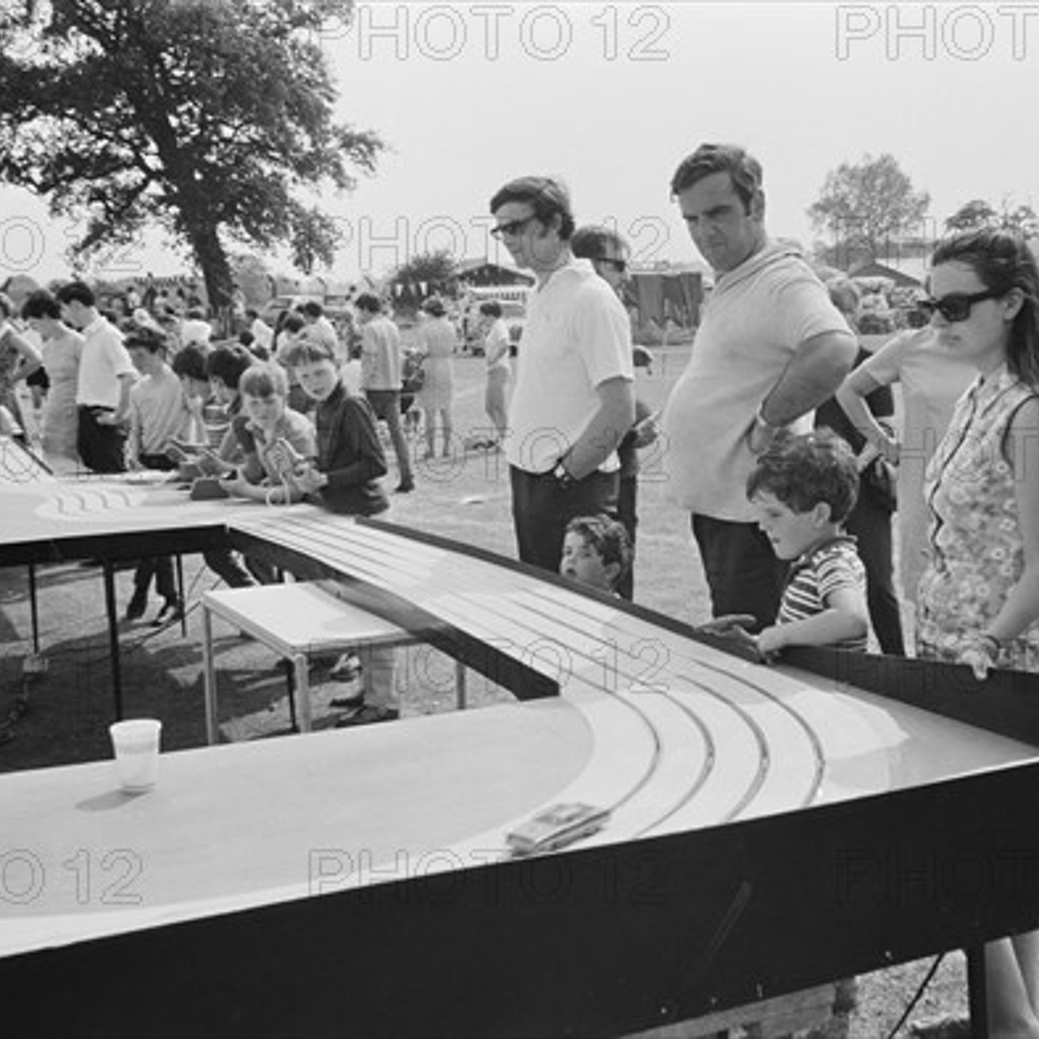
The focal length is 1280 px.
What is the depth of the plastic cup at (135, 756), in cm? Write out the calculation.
Opposite edges: (136, 718), (135, 794)
Actual span ≈ 11.3 cm
Span in pixels = √((136 − 135)² + (794 − 718)²) = 76 px
Depth = focal length × actual span / span in pixels = 1280 × 11.3 / 76 = 190.3 cm
